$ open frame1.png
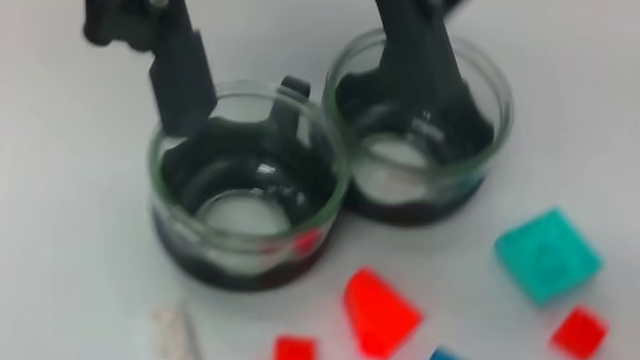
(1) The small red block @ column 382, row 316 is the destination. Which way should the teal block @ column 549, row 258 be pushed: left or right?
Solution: left
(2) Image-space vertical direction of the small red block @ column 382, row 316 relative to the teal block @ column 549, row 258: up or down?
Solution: down
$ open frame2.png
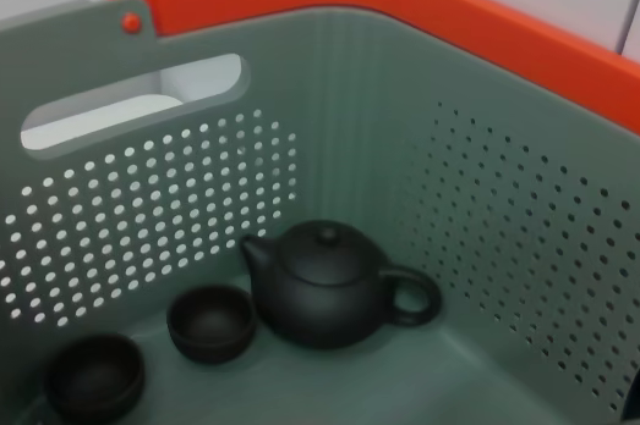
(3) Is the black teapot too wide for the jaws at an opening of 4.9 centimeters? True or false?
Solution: true
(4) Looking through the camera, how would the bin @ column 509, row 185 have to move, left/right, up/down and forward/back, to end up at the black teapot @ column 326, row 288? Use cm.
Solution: 8.8 centimeters left, 5.5 centimeters down, 4.4 centimeters forward
